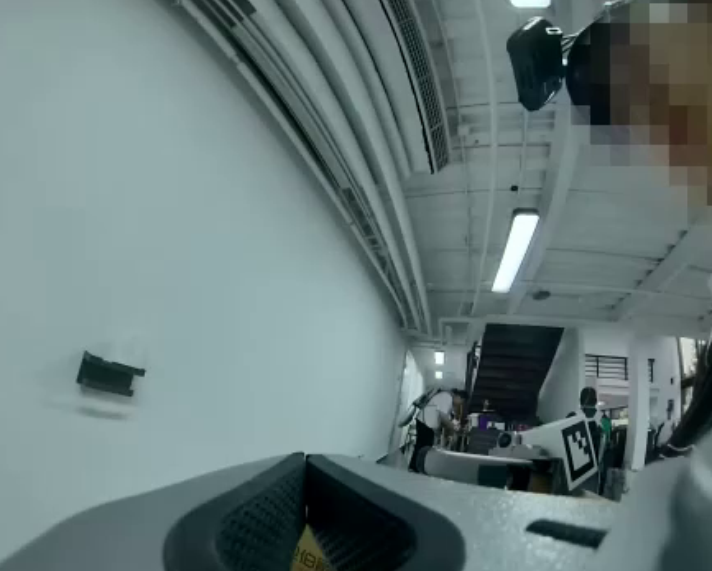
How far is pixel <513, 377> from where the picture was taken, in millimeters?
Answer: 3786 millimeters
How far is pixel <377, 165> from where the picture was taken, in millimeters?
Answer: 1653 millimeters
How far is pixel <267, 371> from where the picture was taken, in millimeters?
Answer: 1142 millimeters
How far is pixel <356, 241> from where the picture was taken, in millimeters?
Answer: 2339 millimeters
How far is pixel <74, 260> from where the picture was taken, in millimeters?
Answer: 418 millimeters
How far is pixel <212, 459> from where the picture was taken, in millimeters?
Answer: 758 millimeters
